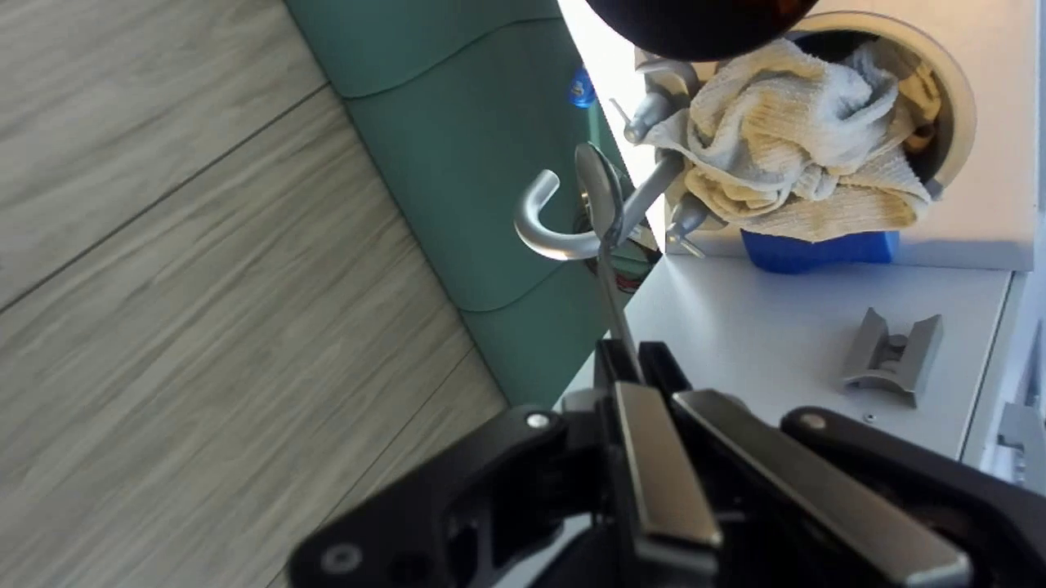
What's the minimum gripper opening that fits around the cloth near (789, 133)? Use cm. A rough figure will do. I'd estimate 18 cm.
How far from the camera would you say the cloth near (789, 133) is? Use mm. It's about 397 mm away.
